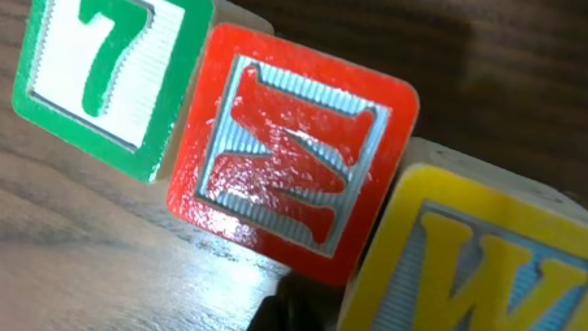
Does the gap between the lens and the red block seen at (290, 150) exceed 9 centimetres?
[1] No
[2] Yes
[1] No
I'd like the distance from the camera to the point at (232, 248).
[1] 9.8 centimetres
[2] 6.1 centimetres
[1] 9.8 centimetres
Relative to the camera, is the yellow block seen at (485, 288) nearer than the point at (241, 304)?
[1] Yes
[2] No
[1] Yes
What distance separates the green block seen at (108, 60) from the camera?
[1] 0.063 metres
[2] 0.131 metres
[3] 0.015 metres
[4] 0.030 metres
[1] 0.063 metres
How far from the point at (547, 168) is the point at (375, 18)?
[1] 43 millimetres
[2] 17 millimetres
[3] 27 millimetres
[1] 43 millimetres
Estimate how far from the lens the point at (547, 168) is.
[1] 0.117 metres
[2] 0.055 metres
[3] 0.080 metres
[3] 0.080 metres
